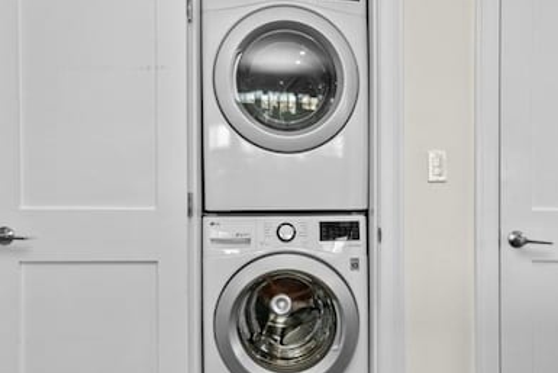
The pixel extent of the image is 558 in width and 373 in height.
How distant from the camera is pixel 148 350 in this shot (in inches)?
75.4

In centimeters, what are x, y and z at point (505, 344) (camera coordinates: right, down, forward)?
(81, 56, 197)

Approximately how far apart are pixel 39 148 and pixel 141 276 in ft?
1.82

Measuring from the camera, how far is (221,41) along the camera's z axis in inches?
84.4

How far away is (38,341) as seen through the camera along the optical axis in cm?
189

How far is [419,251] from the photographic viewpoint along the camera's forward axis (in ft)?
6.56

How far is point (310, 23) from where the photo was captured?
217 centimetres

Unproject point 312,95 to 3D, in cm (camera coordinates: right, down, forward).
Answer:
(13, -37, 222)

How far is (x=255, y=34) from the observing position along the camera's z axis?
2.17 metres

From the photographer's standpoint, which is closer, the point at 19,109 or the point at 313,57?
the point at 19,109

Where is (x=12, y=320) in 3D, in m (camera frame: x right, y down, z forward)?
(-0.91, 0.45, 1.88)

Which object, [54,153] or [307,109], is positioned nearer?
[54,153]

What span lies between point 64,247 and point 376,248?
1.12 meters

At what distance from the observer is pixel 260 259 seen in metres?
2.15

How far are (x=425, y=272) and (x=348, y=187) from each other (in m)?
0.43

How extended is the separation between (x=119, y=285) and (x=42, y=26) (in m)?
0.92

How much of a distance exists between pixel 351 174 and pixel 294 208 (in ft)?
0.85

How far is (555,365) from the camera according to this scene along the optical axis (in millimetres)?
1974

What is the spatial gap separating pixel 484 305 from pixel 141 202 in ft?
4.14

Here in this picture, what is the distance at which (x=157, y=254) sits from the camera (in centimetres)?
191
